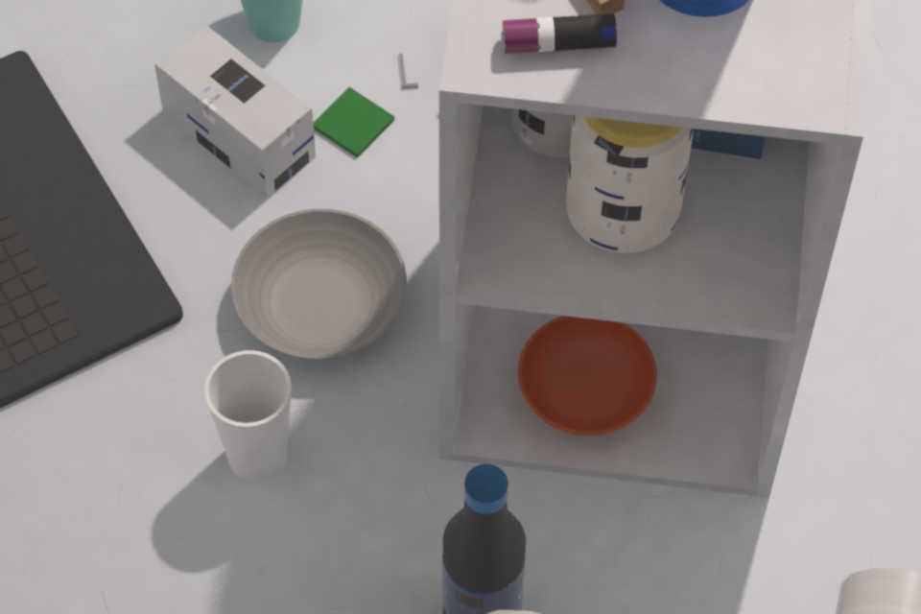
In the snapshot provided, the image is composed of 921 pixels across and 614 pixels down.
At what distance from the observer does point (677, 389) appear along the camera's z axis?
1.96 meters

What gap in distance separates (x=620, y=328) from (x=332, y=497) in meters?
0.27

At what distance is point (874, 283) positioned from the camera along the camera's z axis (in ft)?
6.64

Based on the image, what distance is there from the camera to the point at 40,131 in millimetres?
2081

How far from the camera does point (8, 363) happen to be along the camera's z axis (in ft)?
6.45

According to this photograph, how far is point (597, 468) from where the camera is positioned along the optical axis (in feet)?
6.31

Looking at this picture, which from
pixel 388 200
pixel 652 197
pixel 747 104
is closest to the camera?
pixel 747 104

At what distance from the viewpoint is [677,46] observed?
1527 mm

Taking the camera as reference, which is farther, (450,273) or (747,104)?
(450,273)

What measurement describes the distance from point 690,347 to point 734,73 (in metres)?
0.49

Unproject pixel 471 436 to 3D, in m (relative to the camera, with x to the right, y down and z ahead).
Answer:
(0.009, 0.103, 1.936)

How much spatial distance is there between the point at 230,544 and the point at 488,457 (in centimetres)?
21.4

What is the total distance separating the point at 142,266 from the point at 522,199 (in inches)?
15.78

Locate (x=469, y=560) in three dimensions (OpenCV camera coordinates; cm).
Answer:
(0.6, 17.9, 172.5)

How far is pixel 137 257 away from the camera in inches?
79.44

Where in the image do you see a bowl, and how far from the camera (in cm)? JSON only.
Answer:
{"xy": [318, 283], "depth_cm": 201.5}

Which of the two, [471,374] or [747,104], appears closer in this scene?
[747,104]

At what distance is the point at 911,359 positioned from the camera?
1987 millimetres

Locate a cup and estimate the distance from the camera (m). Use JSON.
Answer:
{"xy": [250, 400], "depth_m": 1.907}
